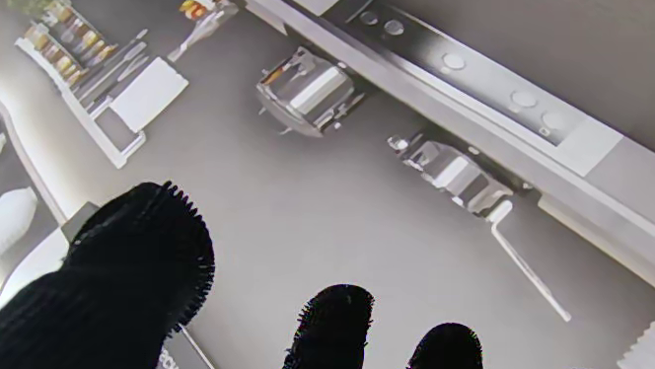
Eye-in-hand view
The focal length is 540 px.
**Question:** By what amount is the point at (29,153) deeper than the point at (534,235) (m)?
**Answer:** 0.357

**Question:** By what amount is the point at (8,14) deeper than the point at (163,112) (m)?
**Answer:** 0.292

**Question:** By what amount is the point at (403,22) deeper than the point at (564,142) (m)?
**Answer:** 0.157

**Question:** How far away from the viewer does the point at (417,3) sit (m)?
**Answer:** 0.625

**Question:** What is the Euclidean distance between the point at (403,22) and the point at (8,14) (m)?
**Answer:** 0.779

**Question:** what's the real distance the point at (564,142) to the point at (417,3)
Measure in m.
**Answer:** 0.236

